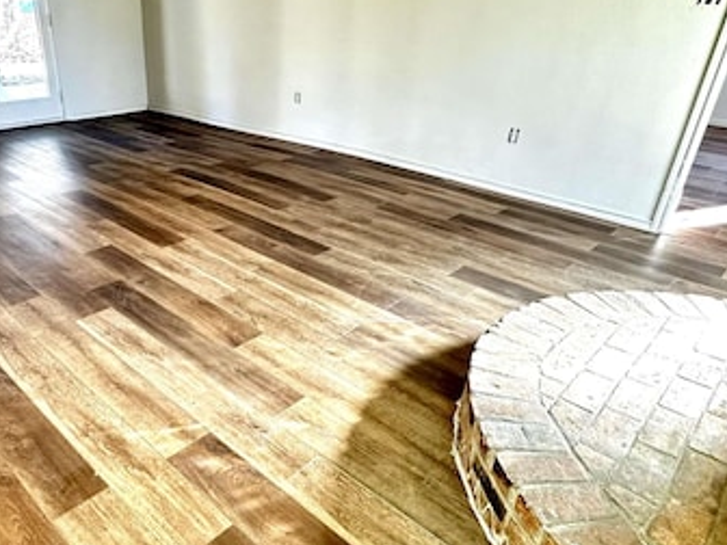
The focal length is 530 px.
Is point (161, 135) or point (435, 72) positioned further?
point (161, 135)

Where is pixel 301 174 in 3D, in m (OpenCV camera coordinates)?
(-0.56, -0.80, 4.37)

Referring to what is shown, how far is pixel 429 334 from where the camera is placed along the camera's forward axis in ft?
7.93

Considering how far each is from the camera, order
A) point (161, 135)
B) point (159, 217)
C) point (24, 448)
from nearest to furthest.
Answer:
point (24, 448) → point (159, 217) → point (161, 135)

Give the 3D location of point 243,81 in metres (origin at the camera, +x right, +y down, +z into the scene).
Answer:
(-1.29, -1.97, 5.37)

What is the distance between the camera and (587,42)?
3.71 m

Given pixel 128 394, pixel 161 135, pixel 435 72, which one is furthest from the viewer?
pixel 161 135

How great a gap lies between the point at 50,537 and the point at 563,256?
9.59 feet

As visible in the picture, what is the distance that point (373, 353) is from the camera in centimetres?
223

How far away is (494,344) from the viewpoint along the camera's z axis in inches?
77.5

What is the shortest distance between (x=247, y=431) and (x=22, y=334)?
3.67ft

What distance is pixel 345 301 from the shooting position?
2.58 m

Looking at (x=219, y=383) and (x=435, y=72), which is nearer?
(x=219, y=383)

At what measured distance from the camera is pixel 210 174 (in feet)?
13.8

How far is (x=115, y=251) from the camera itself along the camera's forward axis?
2.77 m

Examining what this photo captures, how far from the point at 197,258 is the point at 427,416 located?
5.07 feet

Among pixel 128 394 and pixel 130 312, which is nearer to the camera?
pixel 128 394

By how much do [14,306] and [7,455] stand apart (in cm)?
98

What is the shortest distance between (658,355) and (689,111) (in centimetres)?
211

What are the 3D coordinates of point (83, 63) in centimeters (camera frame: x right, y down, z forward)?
(-313, -232, 542)

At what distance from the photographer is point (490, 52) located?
4.02 m

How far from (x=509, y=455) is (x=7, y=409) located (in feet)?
5.20

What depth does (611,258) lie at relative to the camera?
3375mm
